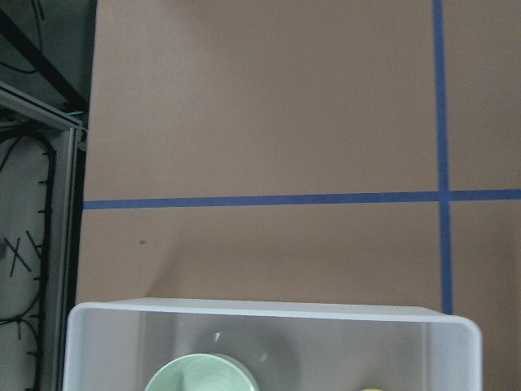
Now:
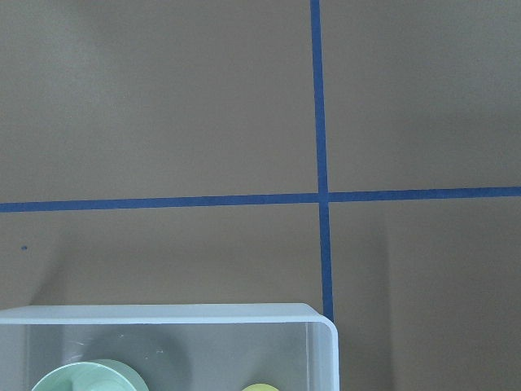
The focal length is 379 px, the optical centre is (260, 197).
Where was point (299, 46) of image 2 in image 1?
[415, 42]
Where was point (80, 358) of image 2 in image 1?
[192, 351]
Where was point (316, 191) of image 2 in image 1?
[436, 189]
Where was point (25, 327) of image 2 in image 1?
[141, 314]
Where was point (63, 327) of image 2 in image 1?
[176, 317]
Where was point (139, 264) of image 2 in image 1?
[251, 259]
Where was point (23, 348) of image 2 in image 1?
[139, 335]
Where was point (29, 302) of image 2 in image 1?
[146, 292]
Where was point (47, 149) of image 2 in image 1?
[166, 148]
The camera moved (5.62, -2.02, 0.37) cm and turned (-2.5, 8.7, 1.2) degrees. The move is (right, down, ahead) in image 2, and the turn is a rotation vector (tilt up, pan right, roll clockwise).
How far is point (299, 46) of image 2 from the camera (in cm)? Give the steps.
Same point in image 1: (415, 42)
Lens distortion: small
Corrected for the turn = (415, 42) rotated by (2.5, -8.7, -1.2) degrees = (350, 28)
Shift in x = 350 - 299 = 51 px
Pixels from centre = 350 - 260 = 90 px
Depth = (focal length * move right - pixels from centre * move ahead) / shift = (379 * 5.62 - 90 * 0.37) / 51 = (2129.98 - 33.3) / 51 = 2096.68 / 51 = 41.1 cm
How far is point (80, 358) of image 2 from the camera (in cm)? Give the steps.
Same point in image 1: (192, 351)
Lens distortion: small
Corrected for the turn = (192, 351) rotated by (2.5, -8.7, -1.2) degrees = (135, 340)
Shift in x = 135 - 80 = 55 px
Pixels from centre = 135 - 260 = -125 px
Depth = (focal length * move right - pixels from centre * move ahead) / shift = (379 * 5.62 - (-125) * 0.37) / 55 = (2129.98 - (-46.25)) / 55 = 2176.23 / 55 = 39.6 cm
